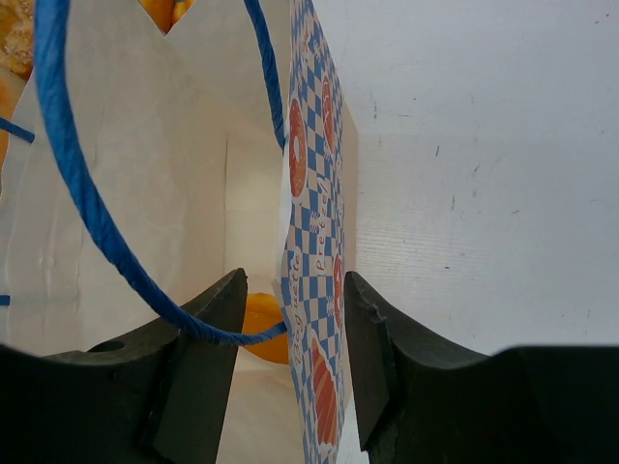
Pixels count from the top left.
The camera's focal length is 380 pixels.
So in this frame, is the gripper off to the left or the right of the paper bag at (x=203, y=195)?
right
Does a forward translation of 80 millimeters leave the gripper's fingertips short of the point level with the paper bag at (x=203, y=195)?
yes
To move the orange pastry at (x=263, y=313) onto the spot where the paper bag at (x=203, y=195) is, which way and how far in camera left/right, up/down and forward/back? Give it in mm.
left by 58 / up by 117 / back by 5
